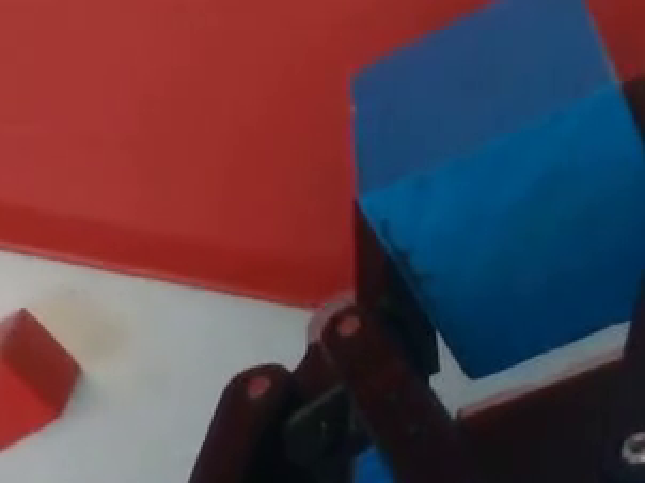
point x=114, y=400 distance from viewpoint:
17.2 inches
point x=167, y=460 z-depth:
17.7 inches
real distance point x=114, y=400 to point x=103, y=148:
3.8 inches
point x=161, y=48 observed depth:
14.6 inches
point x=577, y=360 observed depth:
16.3 inches
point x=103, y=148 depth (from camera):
15.2 inches
